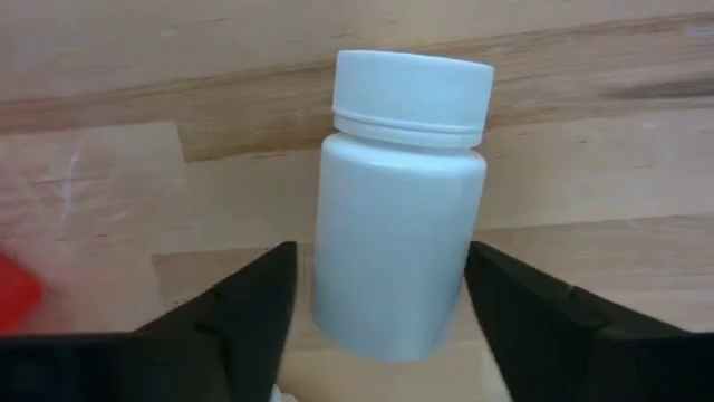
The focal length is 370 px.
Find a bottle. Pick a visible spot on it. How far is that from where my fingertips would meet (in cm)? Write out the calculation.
Where the fingertips would meet: at (390, 260), depth ≈ 10.9 cm
Bottle: at (403, 169), depth ≈ 7.4 cm
Forward = object depth - fingertip depth = 7.4 - 10.9 = -3.5 cm
Right of the fingertips ≈ -0.1 cm
Down from the fingertips ≈ -2.5 cm
Straight-line distance = √(forward² + right² + down²) = √((-3.5)² + (-0.1)² + (-2.5)²) = 4.3 cm
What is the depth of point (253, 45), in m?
0.100
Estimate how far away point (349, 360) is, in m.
0.135
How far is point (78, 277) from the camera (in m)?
0.126
